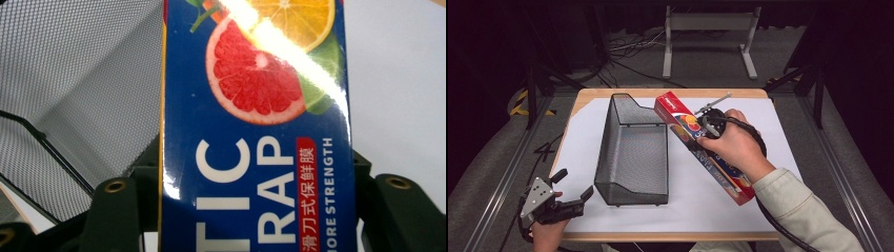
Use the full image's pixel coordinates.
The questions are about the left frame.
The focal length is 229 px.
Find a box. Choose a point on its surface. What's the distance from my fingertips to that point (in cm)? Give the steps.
Where the fingertips would meet: at (240, 143), depth ≈ 11.2 cm
Box: at (253, 105), depth ≈ 7.2 cm
Forward = object depth - fingertip depth = 7.2 - 11.2 = -4.0 cm
Right of the fingertips ≈ 0.1 cm
Down from the fingertips ≈ -1.5 cm
Total distance = sqrt(forward^2 + right^2 + down^2) = sqrt((-4.0)^2 + 0.1^2 + (-1.5)^2) = 4.3 cm
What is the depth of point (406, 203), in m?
0.061
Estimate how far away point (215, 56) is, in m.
0.074
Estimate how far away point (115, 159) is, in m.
0.262
